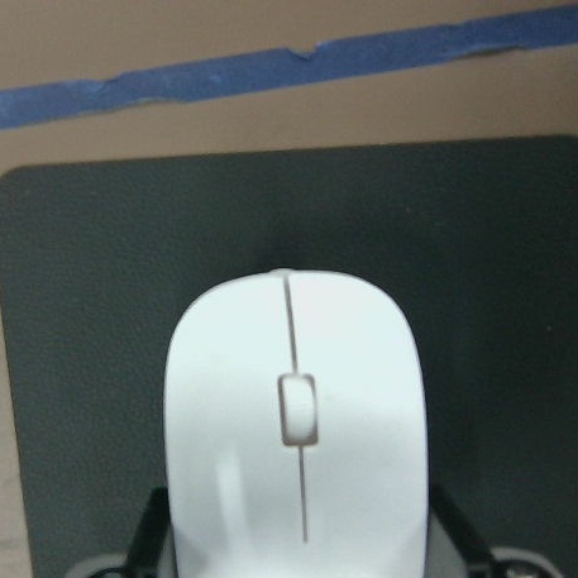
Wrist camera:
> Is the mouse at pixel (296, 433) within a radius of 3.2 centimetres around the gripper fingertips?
no
